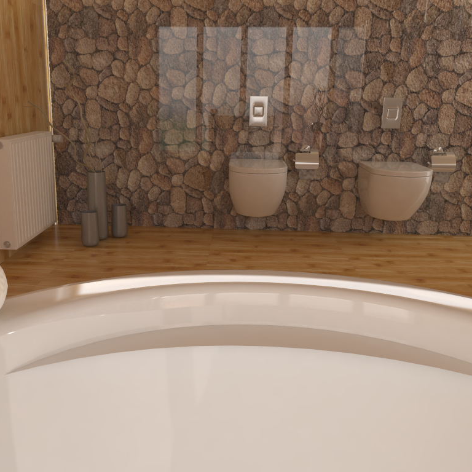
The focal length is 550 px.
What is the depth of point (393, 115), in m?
3.618
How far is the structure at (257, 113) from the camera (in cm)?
368.8
